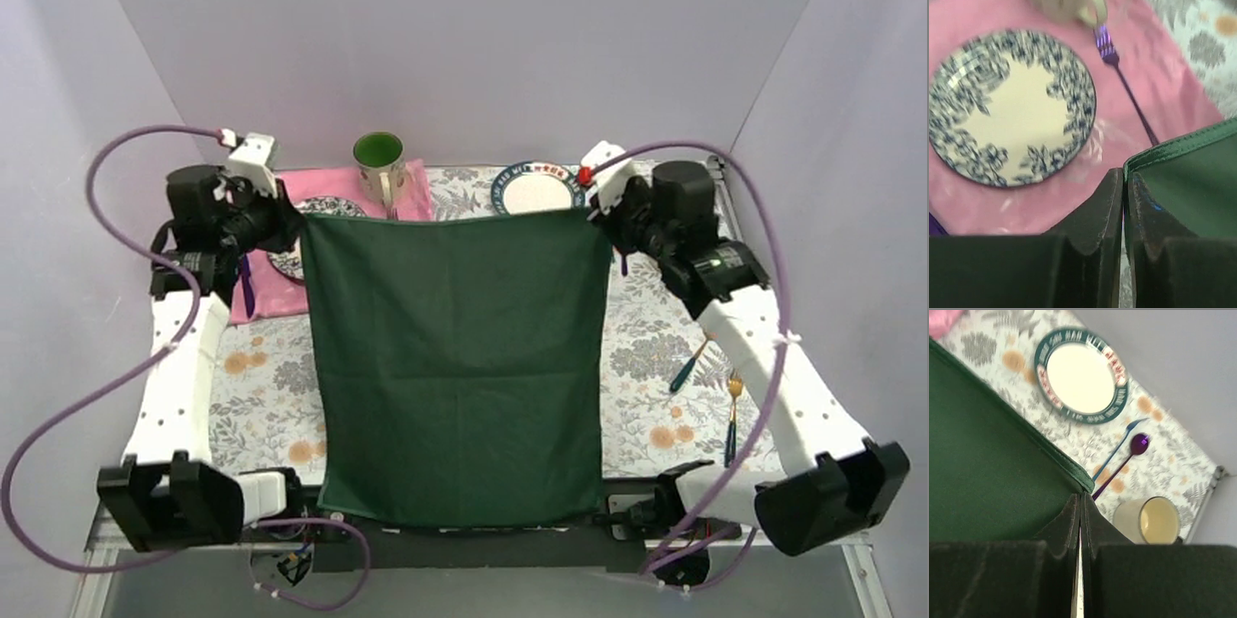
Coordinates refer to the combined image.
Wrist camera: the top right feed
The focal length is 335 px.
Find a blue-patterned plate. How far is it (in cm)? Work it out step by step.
Position in the image: (1009, 108)
Opposite edges: (941, 159), (1078, 57)
Size in the image = sqrt((1078 - 941)**2 + (159 - 57)**2) = 171 px
Actual size ~ 21.8 cm
Depth = focal length * actual size / size in the image = 335 * 21.8 / 171 = 42.7 cm
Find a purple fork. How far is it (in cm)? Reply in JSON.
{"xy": [1122, 80], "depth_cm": 47.6}
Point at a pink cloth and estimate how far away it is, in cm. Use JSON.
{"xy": [1160, 84], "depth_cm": 47.7}
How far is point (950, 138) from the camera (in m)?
0.417
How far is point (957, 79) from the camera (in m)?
0.441
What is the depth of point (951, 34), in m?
0.459
